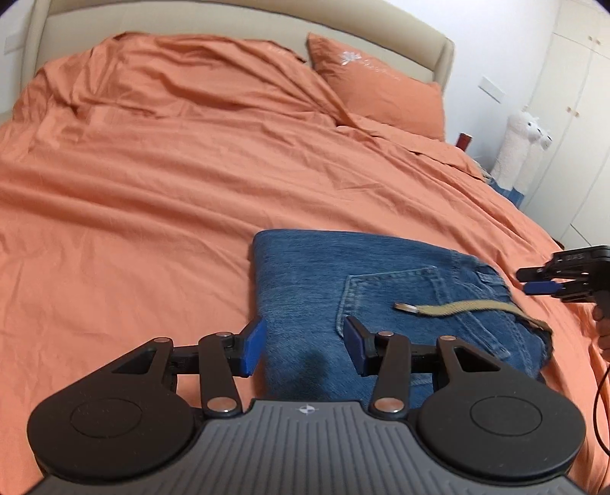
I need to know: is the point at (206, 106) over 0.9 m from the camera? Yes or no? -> No
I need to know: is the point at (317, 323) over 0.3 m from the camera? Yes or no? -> No
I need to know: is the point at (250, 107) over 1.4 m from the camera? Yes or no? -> No
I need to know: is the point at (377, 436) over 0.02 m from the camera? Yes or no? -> Yes
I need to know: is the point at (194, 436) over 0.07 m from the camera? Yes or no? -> No
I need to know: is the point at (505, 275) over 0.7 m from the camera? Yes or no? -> No
